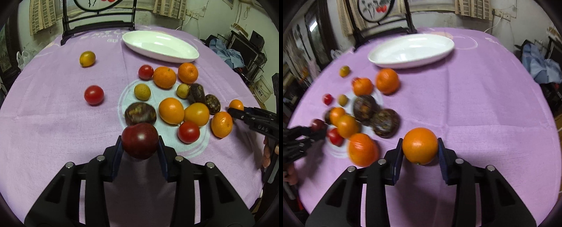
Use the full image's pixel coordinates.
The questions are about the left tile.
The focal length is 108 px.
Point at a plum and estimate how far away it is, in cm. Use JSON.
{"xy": [140, 140], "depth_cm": 9.3}
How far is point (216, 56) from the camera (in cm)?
38.7
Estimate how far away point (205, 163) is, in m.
0.117
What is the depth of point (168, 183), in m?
0.101
